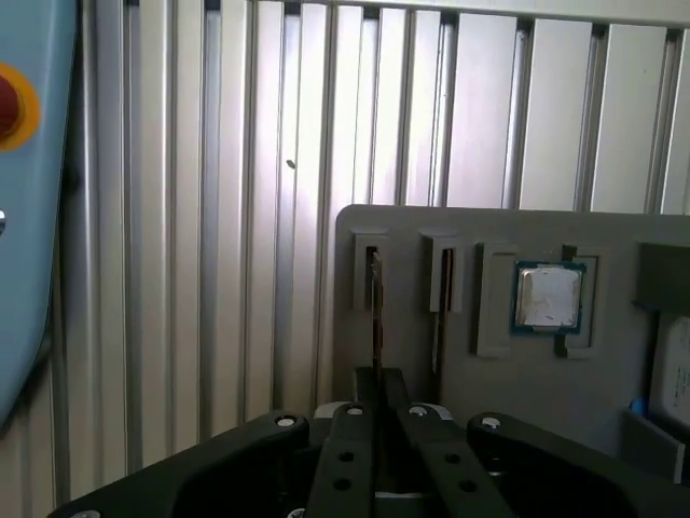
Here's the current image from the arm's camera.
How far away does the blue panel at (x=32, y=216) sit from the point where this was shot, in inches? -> 7.4
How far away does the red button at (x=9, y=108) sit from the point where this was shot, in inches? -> 6.8
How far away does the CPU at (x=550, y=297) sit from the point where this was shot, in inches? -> 8.4
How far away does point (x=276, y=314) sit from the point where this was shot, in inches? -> 9.0
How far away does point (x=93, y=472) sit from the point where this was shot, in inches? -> 9.3
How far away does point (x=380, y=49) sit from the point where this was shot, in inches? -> 8.5
